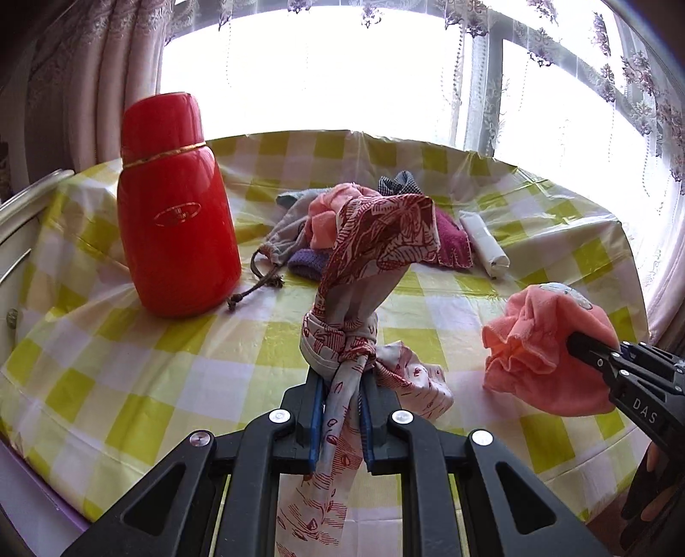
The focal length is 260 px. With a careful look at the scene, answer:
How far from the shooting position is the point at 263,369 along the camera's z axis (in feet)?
0.68

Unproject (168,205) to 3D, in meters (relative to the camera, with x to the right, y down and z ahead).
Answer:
(-0.150, -0.079, 0.190)

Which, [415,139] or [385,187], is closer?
[385,187]

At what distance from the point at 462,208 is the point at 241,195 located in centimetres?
42.4

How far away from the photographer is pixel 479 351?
0.752 feet

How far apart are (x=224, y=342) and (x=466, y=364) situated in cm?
22.6

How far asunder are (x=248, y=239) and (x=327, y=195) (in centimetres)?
16.0

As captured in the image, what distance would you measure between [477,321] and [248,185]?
0.44 metres

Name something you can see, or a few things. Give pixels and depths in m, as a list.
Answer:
- checked tablecloth (129, 386): 0.170 m
- knotted red-and-white patterned scarf (376, 239): 0.094 m
- red thermos (175, 205): 0.193 m

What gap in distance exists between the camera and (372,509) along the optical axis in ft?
0.39

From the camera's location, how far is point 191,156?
19.2 centimetres

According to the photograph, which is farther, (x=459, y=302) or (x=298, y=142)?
(x=298, y=142)

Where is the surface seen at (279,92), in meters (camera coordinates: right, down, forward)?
(-0.125, -0.437, 0.437)

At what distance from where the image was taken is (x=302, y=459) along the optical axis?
0.06 meters

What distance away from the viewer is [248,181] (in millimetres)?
451

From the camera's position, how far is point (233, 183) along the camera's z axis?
44.4 cm

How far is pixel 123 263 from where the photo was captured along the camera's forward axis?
0.915 feet
